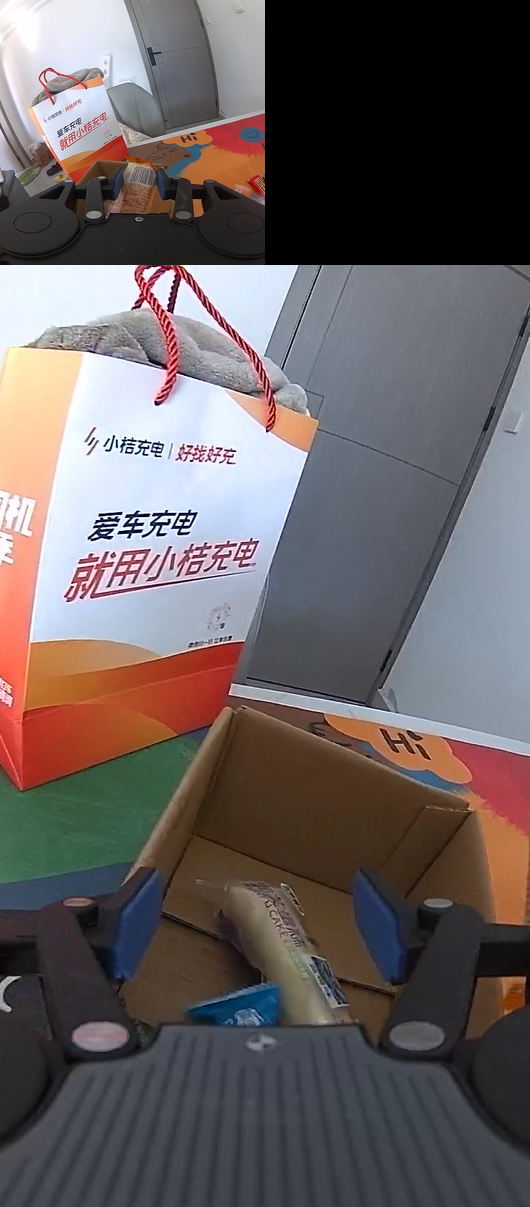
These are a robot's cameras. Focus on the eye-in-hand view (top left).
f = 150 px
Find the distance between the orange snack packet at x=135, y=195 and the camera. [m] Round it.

Roughly 0.12 m

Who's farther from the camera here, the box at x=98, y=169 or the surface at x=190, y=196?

The box at x=98, y=169

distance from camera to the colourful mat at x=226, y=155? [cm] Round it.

Roughly 35 cm

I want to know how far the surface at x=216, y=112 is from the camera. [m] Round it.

Roughly 1.88 m

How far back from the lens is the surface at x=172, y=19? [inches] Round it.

Roughly 55 in

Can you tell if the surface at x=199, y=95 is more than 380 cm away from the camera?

No

